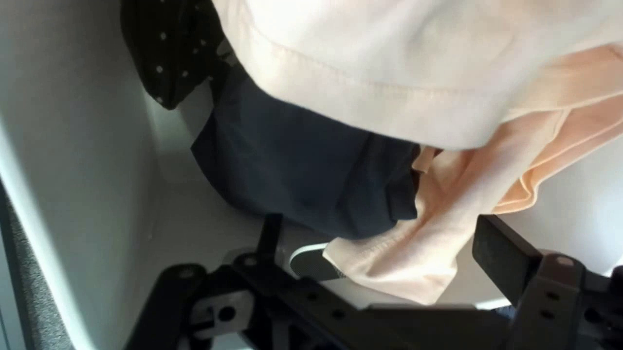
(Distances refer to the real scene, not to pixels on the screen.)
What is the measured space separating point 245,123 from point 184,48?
0.287ft

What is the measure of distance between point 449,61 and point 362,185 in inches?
2.55

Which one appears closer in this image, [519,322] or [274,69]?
[519,322]

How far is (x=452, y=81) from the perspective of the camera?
116 mm

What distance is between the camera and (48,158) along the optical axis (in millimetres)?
125

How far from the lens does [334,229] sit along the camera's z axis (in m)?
0.182

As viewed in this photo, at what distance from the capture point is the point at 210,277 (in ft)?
0.364

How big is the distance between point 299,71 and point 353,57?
1.9cm

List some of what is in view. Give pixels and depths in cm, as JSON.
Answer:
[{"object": "dotted dark cloth", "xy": [168, 53], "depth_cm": 20.9}, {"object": "black clothing", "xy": [302, 160], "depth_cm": 15.5}]

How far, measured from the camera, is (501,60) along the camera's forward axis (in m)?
0.114

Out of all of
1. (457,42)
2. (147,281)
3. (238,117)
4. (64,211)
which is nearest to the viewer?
(457,42)

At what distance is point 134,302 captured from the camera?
0.177 metres

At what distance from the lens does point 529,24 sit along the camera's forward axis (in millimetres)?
113

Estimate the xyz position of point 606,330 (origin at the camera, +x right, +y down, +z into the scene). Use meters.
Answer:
(0.092, 0.049, 0.113)

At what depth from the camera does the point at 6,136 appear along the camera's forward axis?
0.104 m

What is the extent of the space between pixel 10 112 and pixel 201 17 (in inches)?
4.75

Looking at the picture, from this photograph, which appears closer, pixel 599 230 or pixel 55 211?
pixel 55 211

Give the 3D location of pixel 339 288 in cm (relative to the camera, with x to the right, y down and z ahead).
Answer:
(1.3, 6.0, 19.3)
